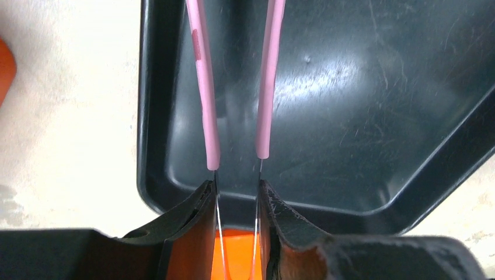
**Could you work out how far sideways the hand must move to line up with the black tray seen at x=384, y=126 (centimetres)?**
Right 10.8 cm.

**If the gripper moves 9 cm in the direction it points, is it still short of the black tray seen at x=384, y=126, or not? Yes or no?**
No.

